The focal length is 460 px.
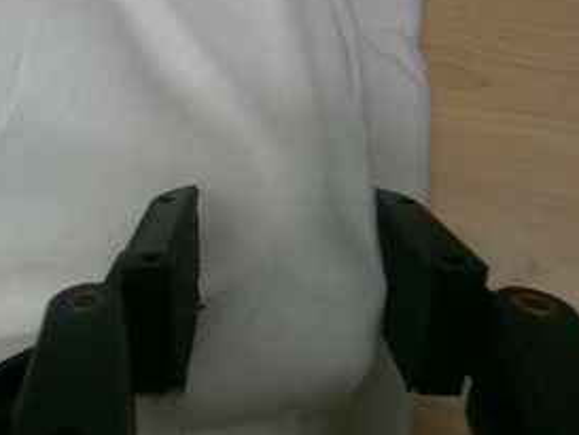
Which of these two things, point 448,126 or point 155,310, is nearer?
point 155,310

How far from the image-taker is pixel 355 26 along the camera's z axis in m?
0.145

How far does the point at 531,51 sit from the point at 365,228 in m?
0.105

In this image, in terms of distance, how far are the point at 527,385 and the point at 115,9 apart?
0.158 metres

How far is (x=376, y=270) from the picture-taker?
0.091m

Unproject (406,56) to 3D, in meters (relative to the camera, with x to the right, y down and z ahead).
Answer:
(0.037, -0.052, 0.152)

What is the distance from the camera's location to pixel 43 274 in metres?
0.103

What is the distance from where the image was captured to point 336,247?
0.095 meters

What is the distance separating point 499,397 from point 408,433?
0.032m

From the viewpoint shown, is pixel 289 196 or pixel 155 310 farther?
pixel 289 196

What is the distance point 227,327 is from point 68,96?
0.089 metres

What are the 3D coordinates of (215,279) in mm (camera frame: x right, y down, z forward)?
(-16, 13, 99)

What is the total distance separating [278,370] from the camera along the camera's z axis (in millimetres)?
88

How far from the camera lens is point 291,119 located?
0.117m

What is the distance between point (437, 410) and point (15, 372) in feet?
0.293

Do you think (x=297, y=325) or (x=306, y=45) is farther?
(x=306, y=45)

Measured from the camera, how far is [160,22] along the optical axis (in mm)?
147

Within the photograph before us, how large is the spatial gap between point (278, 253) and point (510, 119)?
9.2cm

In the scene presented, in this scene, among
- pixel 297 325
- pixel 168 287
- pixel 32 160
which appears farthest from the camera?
pixel 32 160

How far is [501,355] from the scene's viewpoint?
0.221 feet

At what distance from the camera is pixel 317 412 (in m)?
0.089

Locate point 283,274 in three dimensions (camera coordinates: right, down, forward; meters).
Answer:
(-0.002, 0.012, 0.097)

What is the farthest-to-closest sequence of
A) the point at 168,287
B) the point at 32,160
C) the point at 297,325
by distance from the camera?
the point at 32,160 → the point at 297,325 → the point at 168,287
